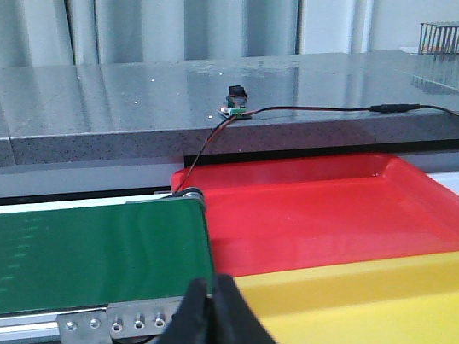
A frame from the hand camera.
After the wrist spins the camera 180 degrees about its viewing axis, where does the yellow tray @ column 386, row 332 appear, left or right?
left
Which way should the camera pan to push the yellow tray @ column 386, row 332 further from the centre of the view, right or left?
left
